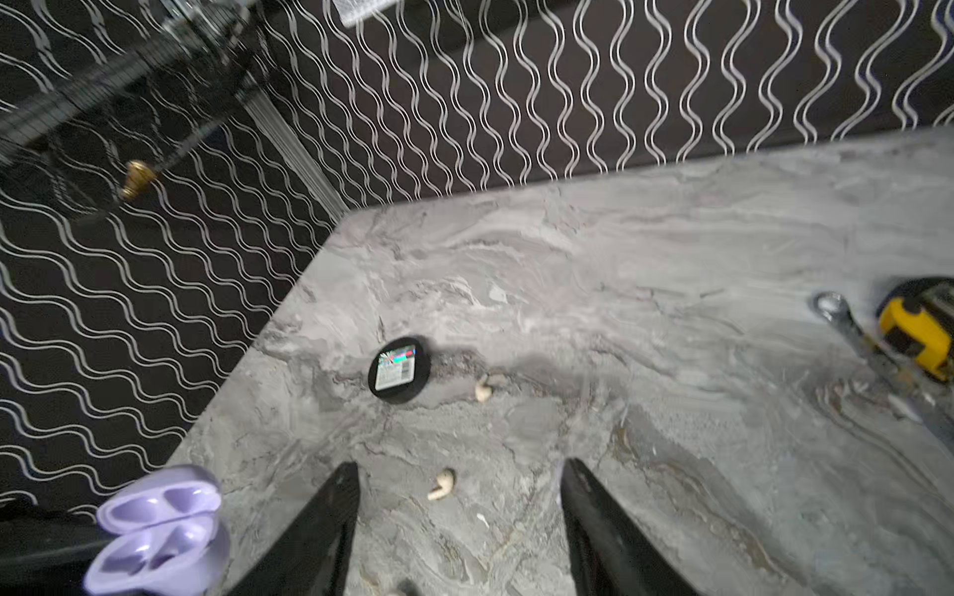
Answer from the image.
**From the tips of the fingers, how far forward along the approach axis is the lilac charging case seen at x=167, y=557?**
20 mm more.

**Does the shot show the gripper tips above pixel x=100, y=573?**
Yes.

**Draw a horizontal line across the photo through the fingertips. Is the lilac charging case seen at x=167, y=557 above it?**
No.

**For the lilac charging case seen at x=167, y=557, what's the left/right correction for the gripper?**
It's 133 mm to the left.

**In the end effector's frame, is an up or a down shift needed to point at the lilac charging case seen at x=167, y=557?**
You'd move down.

